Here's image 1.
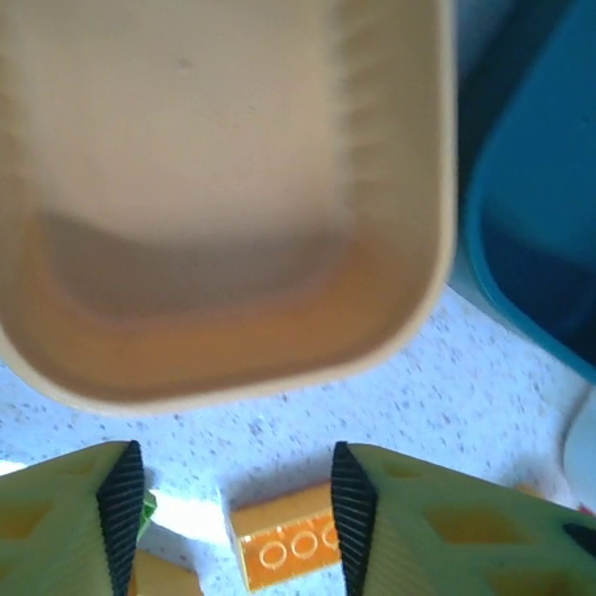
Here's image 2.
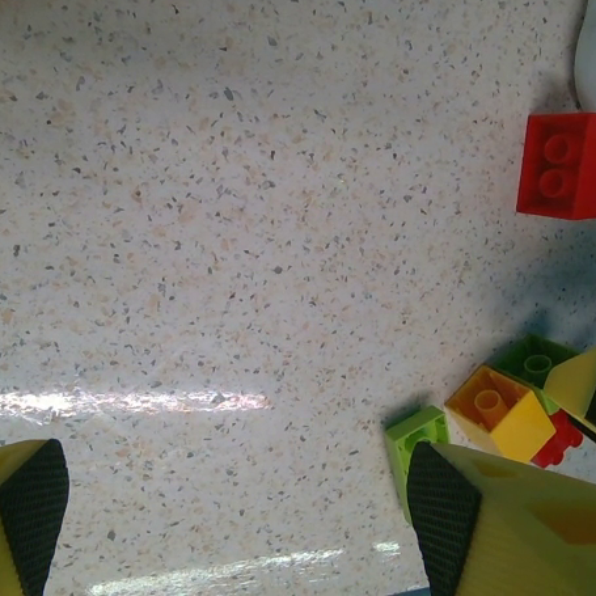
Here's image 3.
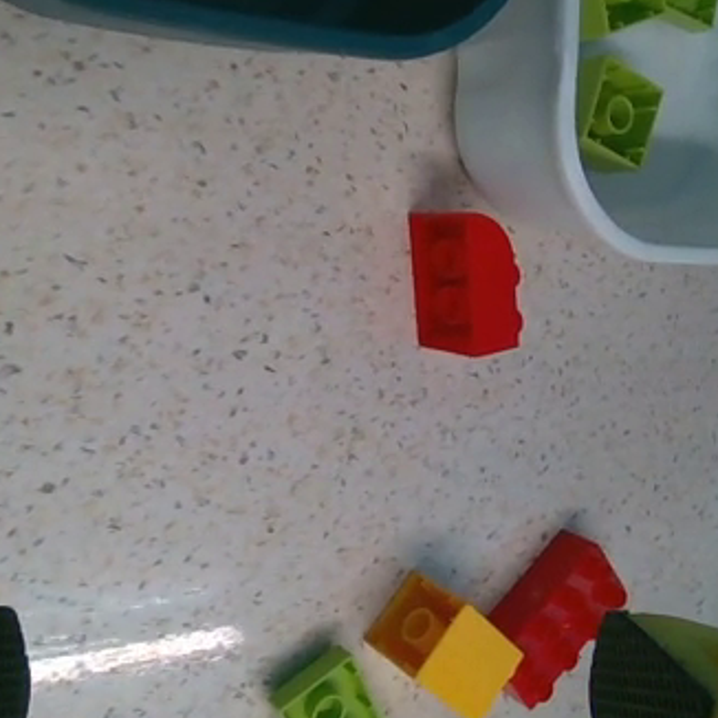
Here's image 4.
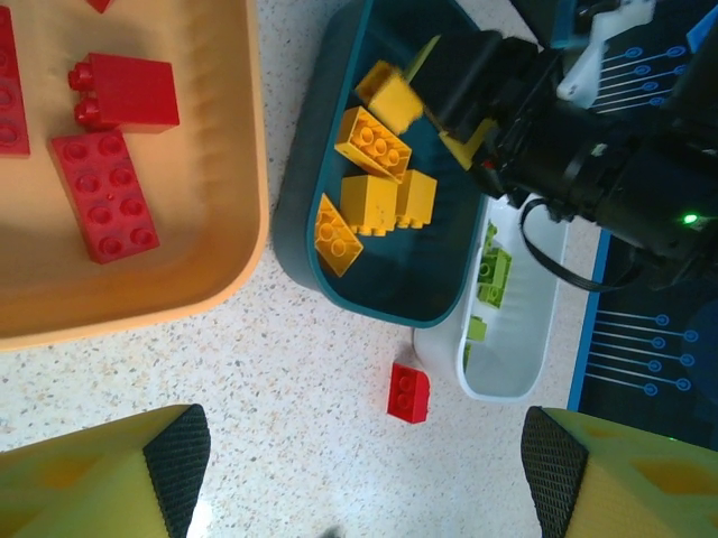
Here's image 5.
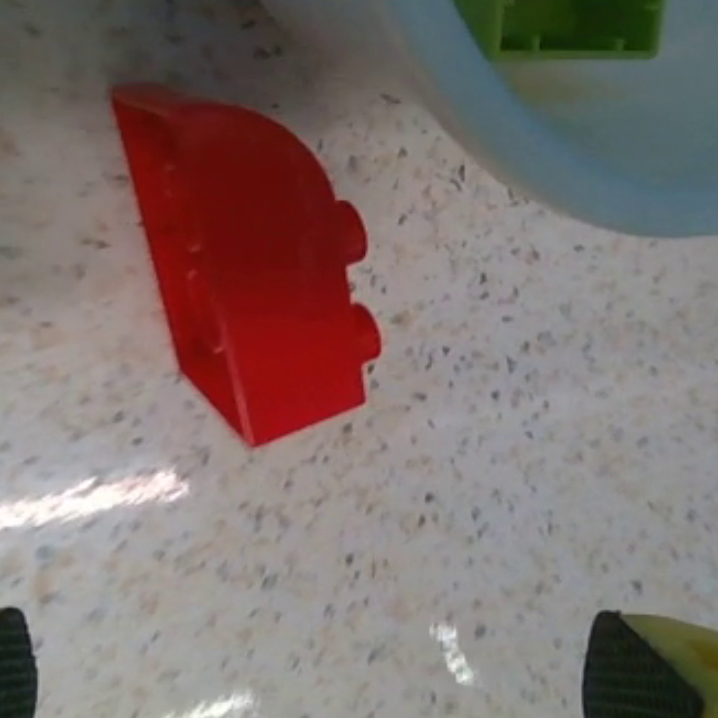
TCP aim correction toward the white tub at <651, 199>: right: 35 mm, then up: 46 mm
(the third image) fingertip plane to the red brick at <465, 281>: 193 mm
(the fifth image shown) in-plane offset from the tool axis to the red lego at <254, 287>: left: 7 mm, then up: 28 mm
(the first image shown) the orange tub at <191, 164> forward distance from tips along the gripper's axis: 151 mm
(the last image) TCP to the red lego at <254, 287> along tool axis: 35 mm
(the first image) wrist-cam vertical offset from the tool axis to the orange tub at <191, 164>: up: 18 mm
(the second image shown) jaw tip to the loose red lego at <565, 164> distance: 226 mm
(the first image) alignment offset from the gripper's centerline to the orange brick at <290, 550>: right: 26 mm, then down: 153 mm
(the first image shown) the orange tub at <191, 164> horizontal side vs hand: left
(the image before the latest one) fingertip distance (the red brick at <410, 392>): 312 mm
